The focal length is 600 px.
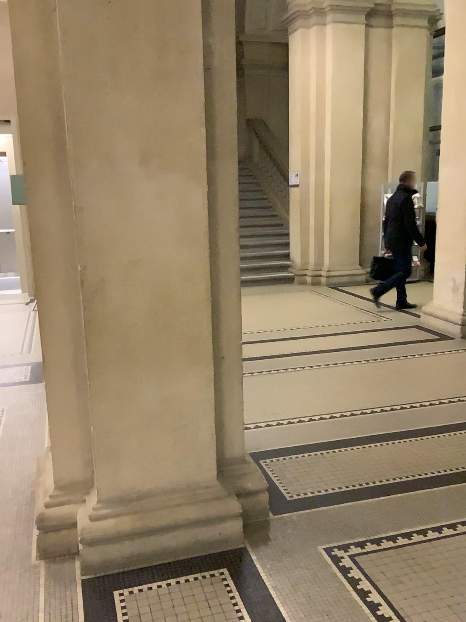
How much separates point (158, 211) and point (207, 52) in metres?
0.73

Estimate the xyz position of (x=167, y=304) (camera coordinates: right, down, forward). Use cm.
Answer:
(-28, -3, 254)

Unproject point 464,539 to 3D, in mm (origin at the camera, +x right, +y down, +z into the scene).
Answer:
(1052, 1038, 2725)

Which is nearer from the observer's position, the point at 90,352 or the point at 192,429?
the point at 90,352

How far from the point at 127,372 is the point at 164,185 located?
79 cm

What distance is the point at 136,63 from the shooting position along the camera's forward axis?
7.58 feet

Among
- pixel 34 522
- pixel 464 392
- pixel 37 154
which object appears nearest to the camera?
pixel 37 154

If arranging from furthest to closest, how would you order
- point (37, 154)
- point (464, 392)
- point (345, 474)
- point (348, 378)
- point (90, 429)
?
point (348, 378) → point (464, 392) → point (345, 474) → point (90, 429) → point (37, 154)

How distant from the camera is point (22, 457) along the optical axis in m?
3.61

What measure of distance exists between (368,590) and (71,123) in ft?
7.08

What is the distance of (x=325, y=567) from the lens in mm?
2532

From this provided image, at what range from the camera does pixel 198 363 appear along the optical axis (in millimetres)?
2641

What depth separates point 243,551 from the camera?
268 centimetres

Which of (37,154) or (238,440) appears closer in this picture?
(37,154)

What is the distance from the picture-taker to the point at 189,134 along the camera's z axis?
253 cm

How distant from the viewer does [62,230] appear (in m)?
2.41

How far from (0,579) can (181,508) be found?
798mm

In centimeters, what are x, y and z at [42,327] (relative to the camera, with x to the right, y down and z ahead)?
(-82, 7, 259)

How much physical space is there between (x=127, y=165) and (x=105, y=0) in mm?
594

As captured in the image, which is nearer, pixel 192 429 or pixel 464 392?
pixel 192 429

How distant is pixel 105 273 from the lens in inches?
96.0

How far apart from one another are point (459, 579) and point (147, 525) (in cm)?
131

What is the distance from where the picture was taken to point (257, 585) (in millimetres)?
2431
